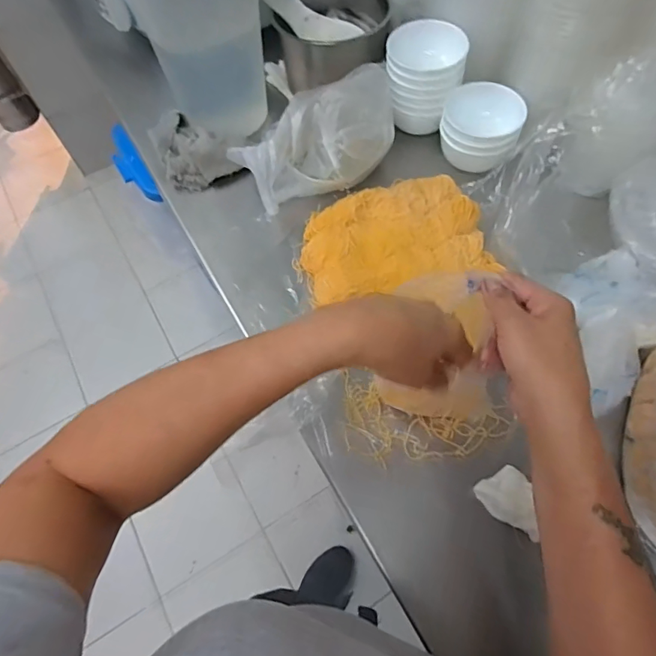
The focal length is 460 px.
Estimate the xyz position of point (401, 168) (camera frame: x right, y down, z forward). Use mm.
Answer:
(116, -252, 715)

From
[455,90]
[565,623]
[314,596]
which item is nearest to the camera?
[565,623]

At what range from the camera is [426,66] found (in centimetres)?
63.3

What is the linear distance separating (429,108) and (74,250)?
1621 mm

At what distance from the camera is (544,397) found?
0.306 metres

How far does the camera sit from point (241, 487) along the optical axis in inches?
52.01

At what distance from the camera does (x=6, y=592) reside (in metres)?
0.201

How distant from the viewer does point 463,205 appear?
59.3 cm

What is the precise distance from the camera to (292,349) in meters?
0.283

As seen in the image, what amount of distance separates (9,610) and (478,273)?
35.6 cm

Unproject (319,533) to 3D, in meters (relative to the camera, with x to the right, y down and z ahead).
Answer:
(-0.021, 0.568, 1.283)

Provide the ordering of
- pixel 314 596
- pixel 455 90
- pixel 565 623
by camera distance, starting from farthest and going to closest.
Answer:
1. pixel 314 596
2. pixel 455 90
3. pixel 565 623

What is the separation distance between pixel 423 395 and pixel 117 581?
110.5cm

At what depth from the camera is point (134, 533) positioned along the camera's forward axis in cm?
122.9

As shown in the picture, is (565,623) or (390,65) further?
(390,65)

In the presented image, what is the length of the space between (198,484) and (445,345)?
1.163 m

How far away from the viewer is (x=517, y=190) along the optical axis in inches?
20.40

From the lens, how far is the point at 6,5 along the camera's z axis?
1452mm

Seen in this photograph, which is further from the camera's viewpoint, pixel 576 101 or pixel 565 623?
pixel 576 101

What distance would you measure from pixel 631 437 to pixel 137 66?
1.023 metres

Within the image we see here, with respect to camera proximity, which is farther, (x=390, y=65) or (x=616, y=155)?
(x=390, y=65)

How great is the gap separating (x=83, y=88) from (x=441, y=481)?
6.469ft

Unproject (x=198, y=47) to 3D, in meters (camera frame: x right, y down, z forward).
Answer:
(-0.176, -0.385, 0.622)
